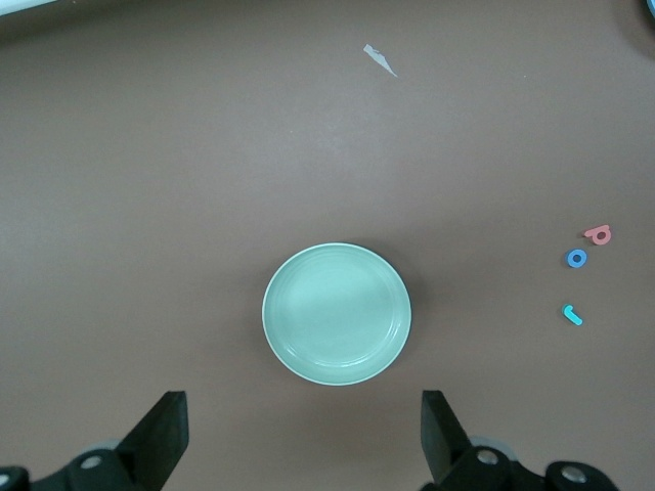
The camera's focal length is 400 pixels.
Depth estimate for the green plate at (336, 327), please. Around 550 millimeters
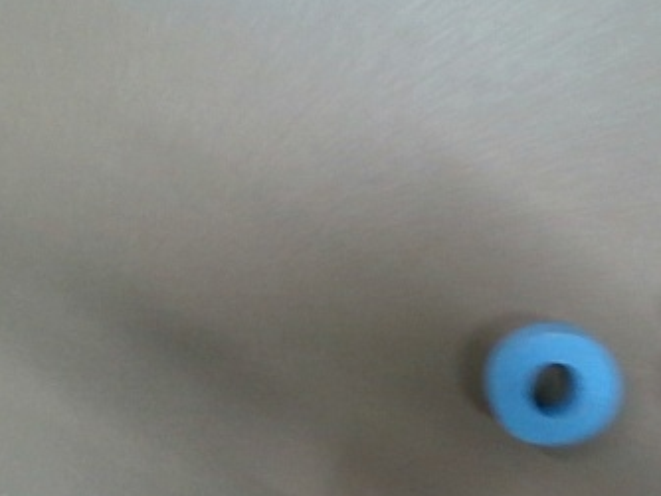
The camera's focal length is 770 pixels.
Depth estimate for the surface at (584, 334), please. Around 147 millimeters
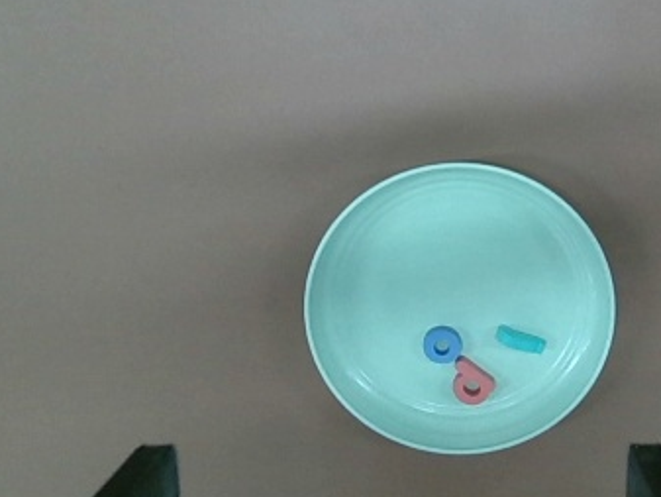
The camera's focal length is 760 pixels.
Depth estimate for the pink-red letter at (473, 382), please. Around 514 millimeters
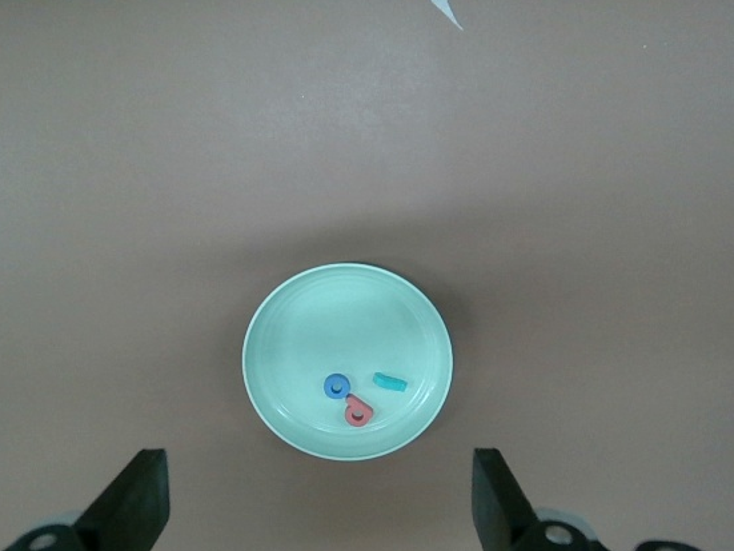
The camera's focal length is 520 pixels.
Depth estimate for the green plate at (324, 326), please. Around 499 millimeters
